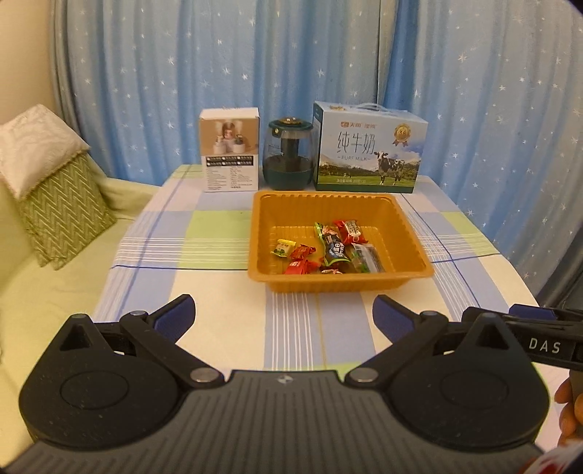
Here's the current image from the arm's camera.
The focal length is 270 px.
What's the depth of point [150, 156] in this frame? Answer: 43.9 inches
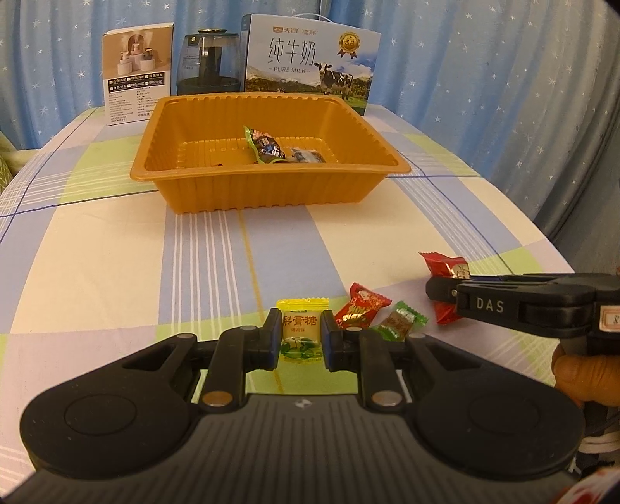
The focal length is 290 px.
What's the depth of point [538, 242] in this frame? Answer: 13.4 inches
